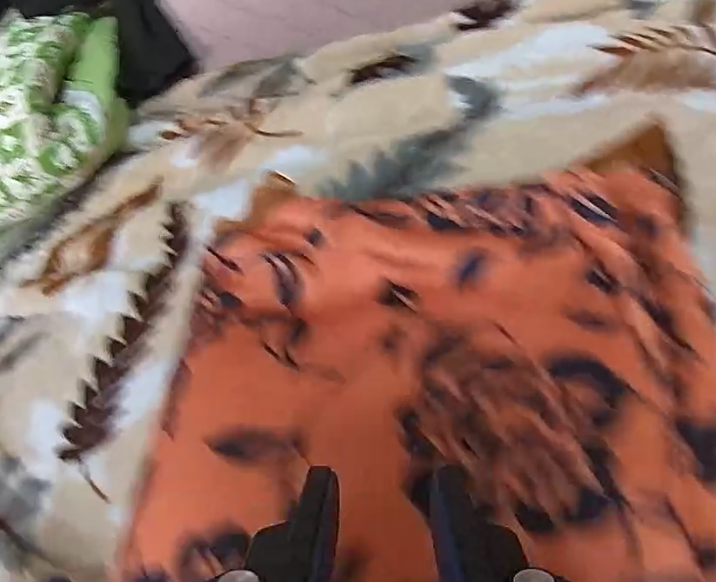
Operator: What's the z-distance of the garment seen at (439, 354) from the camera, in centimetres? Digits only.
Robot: 19.0
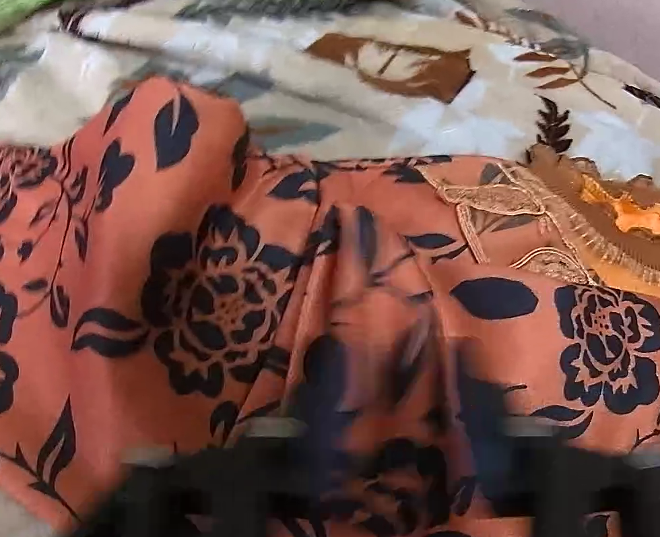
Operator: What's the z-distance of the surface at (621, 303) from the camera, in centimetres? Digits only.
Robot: 15.5
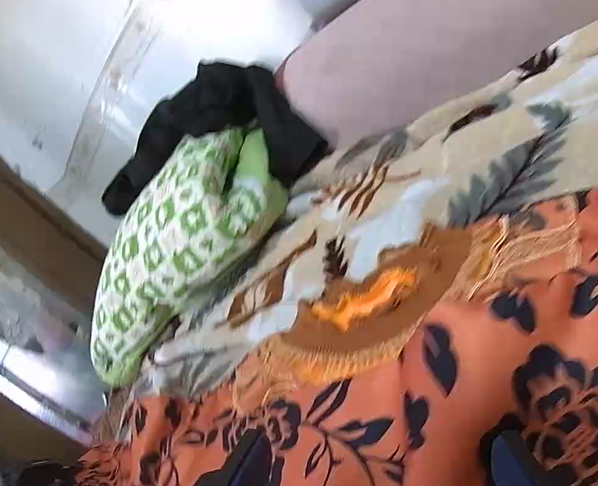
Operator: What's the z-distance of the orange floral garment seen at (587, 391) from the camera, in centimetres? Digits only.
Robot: 10.1
